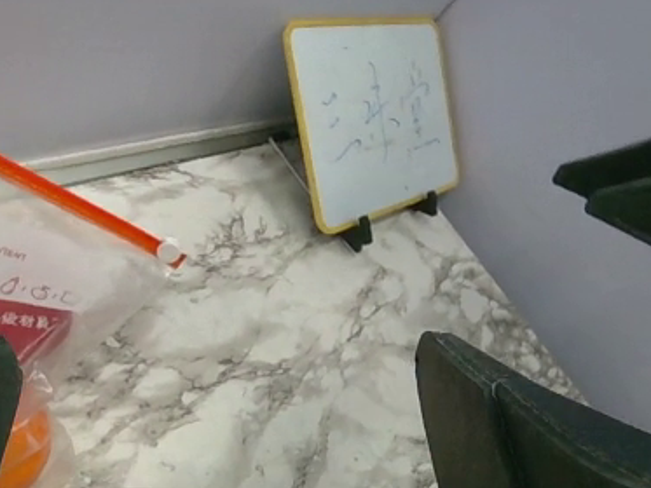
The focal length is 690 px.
Q1. Could you figure out which of the point at (x=159, y=269) and the point at (x=363, y=276) is farther away?
A1. point at (x=363, y=276)

Q2. what depth is the point at (x=42, y=284) at
(Unit: inches)
A2. 14.4

Q3. Estimate depth: the point at (x=215, y=311). (Unit: inches)
A3. 23.3

